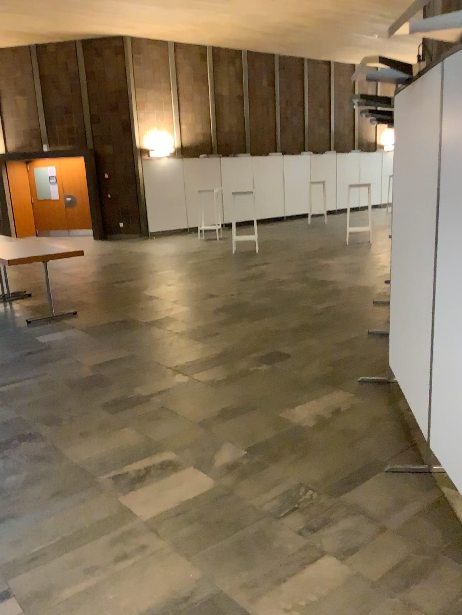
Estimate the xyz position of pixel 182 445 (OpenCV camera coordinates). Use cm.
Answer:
(-28, 80, 321)

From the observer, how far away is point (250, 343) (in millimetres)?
4850

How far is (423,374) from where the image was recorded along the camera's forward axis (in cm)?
293

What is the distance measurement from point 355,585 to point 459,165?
1673 mm

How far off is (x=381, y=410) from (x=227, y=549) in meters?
1.60

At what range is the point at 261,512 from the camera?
2.54m

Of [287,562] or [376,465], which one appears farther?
[376,465]

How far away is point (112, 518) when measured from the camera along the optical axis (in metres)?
2.54

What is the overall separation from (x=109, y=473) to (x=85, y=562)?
70cm

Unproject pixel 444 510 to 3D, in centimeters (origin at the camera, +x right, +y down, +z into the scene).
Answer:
(95, 91, 247)

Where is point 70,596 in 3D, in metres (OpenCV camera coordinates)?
(-0.60, 1.08, 2.08)

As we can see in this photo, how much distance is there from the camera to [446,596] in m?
1.98

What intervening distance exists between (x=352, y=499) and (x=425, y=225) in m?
1.48

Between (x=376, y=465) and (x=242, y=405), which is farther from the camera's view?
(x=242, y=405)

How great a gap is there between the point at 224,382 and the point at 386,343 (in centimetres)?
148

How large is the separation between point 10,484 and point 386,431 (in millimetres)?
2095

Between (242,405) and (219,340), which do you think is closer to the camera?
(242,405)

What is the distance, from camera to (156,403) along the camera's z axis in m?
3.80

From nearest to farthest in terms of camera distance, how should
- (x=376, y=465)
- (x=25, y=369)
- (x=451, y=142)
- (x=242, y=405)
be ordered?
1. (x=451, y=142)
2. (x=376, y=465)
3. (x=242, y=405)
4. (x=25, y=369)

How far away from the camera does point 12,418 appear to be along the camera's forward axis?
12.1 feet

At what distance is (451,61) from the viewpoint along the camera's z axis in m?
2.17

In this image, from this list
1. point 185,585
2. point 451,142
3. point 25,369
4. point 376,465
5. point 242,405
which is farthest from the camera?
point 25,369

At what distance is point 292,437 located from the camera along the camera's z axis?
127 inches
